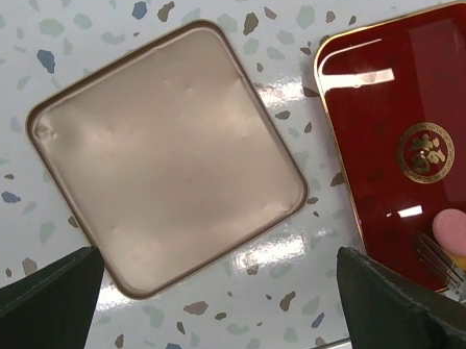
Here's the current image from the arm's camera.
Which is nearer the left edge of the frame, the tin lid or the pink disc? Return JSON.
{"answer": "the tin lid"}

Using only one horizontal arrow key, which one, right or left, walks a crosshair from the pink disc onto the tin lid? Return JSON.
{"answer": "left"}

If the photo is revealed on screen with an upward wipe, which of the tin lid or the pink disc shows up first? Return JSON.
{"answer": "the pink disc"}

